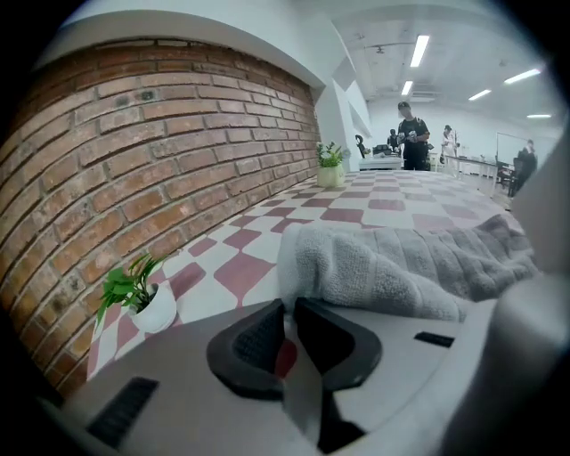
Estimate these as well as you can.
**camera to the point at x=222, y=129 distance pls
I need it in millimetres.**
Its depth is about 362 millimetres.

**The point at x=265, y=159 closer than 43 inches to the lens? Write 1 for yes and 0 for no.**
1

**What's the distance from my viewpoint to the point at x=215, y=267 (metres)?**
The camera is 0.207 metres from the point at x=215, y=267.

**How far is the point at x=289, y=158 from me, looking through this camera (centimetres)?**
Looks like 66.2 centimetres.

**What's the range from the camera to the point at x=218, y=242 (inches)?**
Around 11.4 inches.

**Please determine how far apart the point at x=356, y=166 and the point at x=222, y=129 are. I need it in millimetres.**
1191 millimetres or so.

